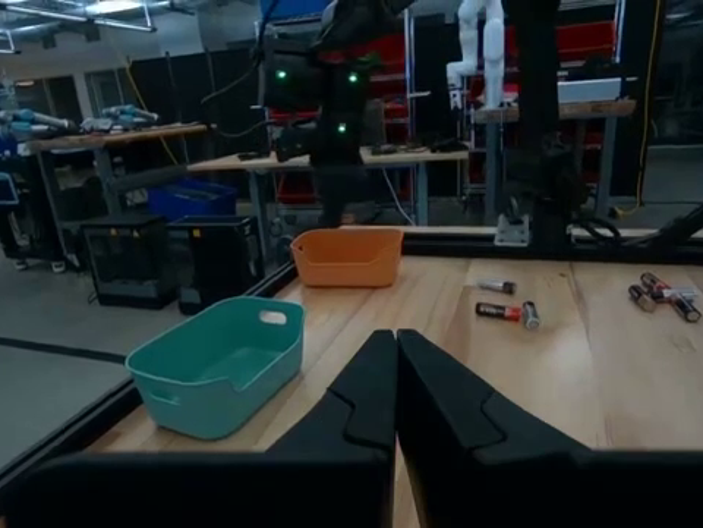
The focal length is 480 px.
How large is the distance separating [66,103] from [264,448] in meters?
5.590

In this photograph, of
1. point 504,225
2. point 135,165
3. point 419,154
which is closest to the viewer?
point 504,225

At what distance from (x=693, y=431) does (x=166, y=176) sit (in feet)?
12.280

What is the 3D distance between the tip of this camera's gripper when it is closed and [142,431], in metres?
0.354

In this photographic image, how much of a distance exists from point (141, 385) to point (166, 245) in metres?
2.647

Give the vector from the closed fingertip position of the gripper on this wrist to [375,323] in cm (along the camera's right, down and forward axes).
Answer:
(1.8, 4.8, 43.8)

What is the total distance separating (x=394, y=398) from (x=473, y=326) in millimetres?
475

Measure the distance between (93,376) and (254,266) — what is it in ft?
3.164

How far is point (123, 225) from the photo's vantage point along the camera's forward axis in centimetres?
275.5

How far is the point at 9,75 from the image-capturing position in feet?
15.449

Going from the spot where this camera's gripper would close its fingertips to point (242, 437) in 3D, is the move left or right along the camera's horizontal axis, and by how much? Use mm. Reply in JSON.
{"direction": "left", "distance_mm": 96}

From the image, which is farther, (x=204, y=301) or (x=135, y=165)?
(x=135, y=165)

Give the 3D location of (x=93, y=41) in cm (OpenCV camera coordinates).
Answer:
(-259.7, -222.9, 472.8)

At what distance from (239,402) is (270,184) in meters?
3.460

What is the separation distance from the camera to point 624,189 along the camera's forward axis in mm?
3759

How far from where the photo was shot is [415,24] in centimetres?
351.5

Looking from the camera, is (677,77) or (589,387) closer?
(589,387)

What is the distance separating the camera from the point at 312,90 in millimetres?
546

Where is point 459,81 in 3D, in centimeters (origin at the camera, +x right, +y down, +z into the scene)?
(59.8, -101.4, 264.4)

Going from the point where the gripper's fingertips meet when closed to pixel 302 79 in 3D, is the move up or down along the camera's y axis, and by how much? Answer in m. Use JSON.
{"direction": "up", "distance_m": 0.227}

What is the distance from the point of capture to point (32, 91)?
474.7 centimetres

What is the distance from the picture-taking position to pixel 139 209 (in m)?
3.562

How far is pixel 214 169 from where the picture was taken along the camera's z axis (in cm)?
313.3

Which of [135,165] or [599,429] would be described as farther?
[135,165]

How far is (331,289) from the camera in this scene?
2.156 feet

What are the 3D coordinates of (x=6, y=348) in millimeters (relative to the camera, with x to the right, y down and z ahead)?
(-1780, 435, 2411)

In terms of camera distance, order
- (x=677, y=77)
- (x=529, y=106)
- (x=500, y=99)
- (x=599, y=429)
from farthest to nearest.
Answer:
(x=677, y=77) > (x=500, y=99) > (x=529, y=106) > (x=599, y=429)
